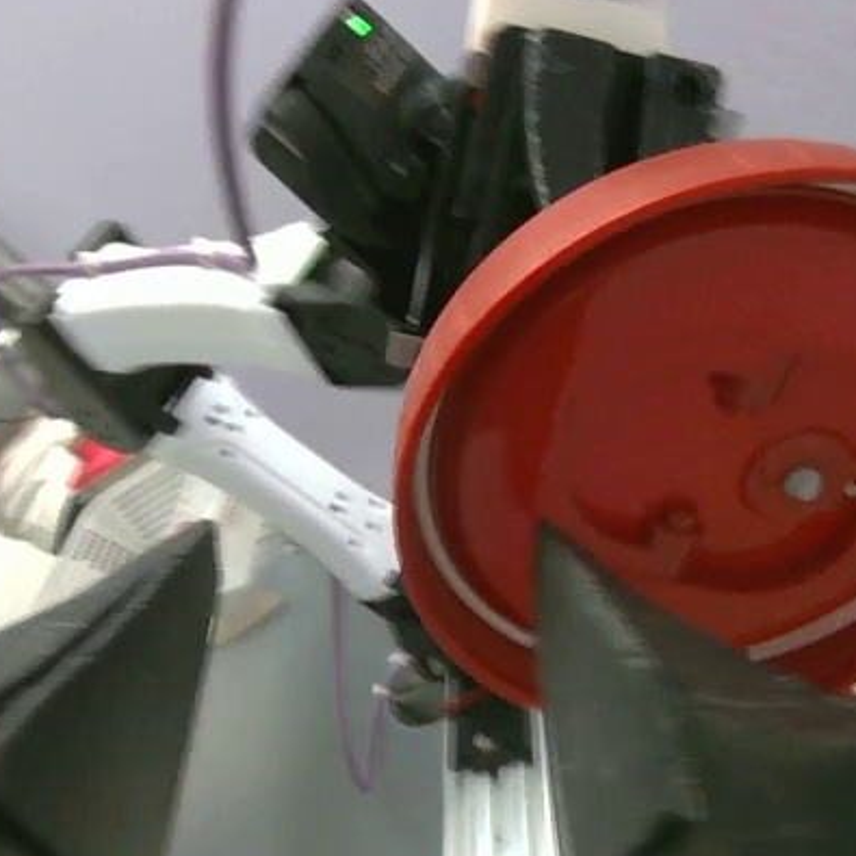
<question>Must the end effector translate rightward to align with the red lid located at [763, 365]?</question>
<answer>yes</answer>
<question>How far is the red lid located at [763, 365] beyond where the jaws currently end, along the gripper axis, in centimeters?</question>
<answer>1.3 cm</answer>
